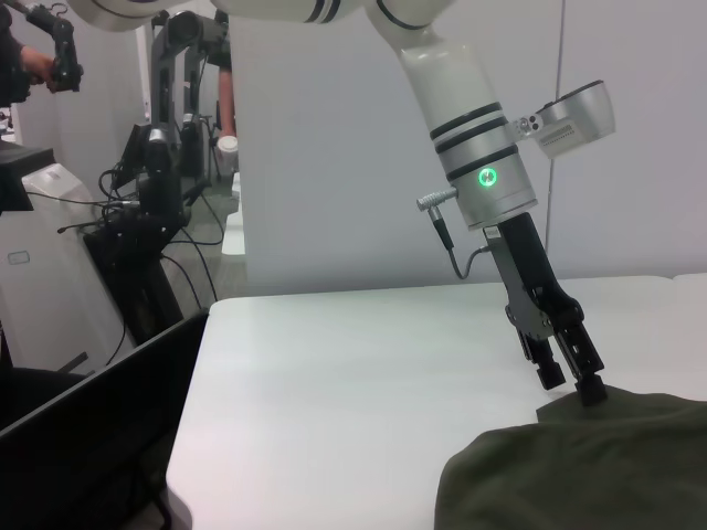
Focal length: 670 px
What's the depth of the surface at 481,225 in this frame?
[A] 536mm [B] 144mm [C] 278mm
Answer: A
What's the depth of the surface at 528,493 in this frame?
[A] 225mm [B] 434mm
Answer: B
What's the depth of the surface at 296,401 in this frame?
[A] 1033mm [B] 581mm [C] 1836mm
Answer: B
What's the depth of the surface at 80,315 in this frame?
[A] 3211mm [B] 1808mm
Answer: B
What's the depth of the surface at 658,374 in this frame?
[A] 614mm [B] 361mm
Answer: A
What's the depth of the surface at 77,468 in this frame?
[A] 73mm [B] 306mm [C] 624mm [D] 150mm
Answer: C
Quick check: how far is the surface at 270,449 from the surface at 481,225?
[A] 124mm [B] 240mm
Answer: B
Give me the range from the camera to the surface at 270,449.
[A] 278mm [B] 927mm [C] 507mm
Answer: C
